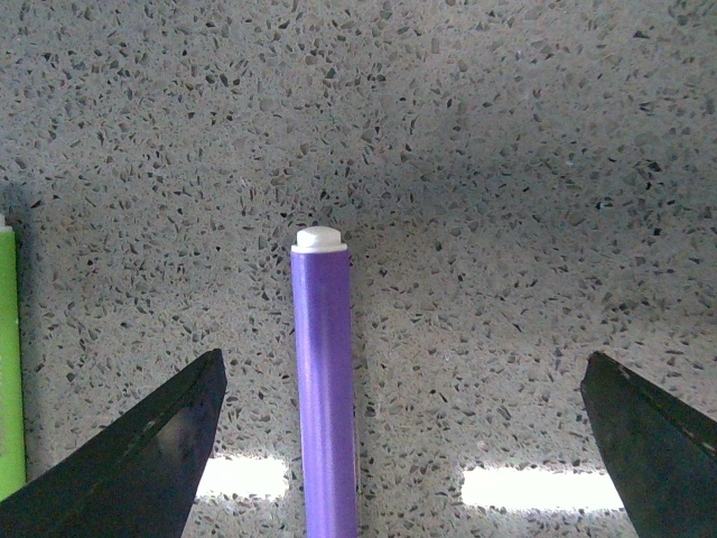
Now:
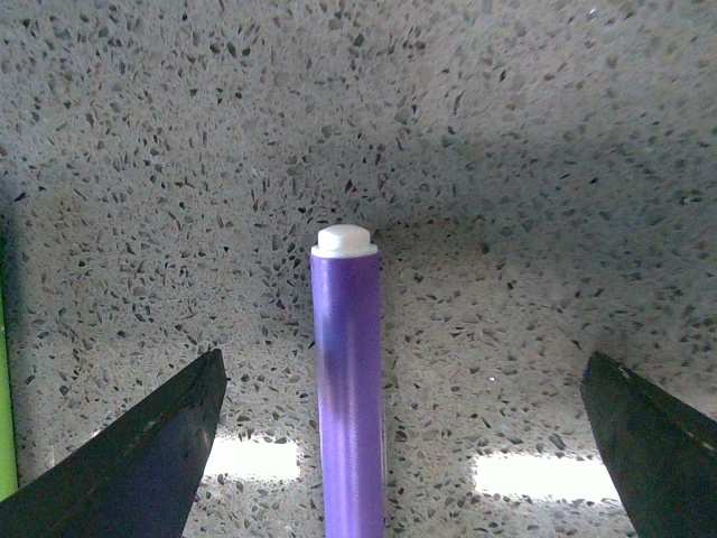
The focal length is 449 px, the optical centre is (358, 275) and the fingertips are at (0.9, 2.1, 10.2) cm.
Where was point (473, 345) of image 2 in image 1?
[430, 330]
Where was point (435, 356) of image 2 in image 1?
[398, 340]
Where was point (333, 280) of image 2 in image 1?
[309, 273]
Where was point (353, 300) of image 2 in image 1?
[327, 291]
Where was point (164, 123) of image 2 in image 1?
[165, 141]
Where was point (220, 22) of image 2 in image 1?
[214, 58]
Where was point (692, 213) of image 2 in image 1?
[606, 216]
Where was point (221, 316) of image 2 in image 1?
[213, 308]
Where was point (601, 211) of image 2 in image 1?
[532, 214]
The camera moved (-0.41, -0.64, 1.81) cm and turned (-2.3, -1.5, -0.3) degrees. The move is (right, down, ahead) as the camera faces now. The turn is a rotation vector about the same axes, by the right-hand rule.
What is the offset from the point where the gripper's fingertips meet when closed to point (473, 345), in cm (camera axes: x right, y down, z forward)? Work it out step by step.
Match in image 1: (430, 330)
Lens distortion: small
Without the rotation = (430, 330) rotated by (2.3, 1.5, 0.3) degrees = (442, 312)
Shift in y = 312 - 345 = -33 px
Pixels from centre = 312 - 275 = 37 px
Depth = (focal length × move down - pixels from centre × move ahead) / shift = (449 × (-0.64) - 37 × 1.81) / (-33) = (-287.36 - 66.97) / (-33) = -354.33 / (-33) = 10.7 cm
Right of the camera = (x - centre x) × depth / focal length = (473 - 358) × 10.7 / 449 = 2.7 cm
Down from the camera = (y - centre y) × depth / focal length = (345 - 275) × 10.7 / 449 = 1.7 cm
Offset = (right, down, depth) - fingertips = (2.7, 1.7, 10.7) - (0.9, 2.1, 10.2) = (1.8, -0.4, 0.5) cm
Would the fingertips close on that exact spot? maybe
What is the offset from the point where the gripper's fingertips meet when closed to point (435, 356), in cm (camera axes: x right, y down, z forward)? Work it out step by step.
Match in image 1: (398, 340)
Lens distortion: small
Without the rotation = (398, 340) rotated by (2.3, 1.5, 0.3) degrees = (409, 322)
Shift in y = 322 - 356 = -34 px
Pixels from centre = 322 - 275 = 47 px
Depth = (focal length × move down - pixels from centre × move ahead) / shift = (449 × (-0.64) - 47 × 1.81) / (-34) = (-287.36 - 85.07) / (-34) = -372.43 / (-34) = 11.0 cm
Right of the camera = (x - centre x) × depth / focal length = (435 - 358) × 11.0 / 449 = 1.9 cm
Down from the camera = (y - centre y) × depth / focal length = (356 - 275) × 11.0 / 449 = 2.0 cm
Offset = (right, down, depth) - fingertips = (1.9, 2.0, 11.0) - (0.9, 2.1, 10.2) = (1.0, -0.1, 0.8) cm
Would the fingertips close on that exact spot? maybe
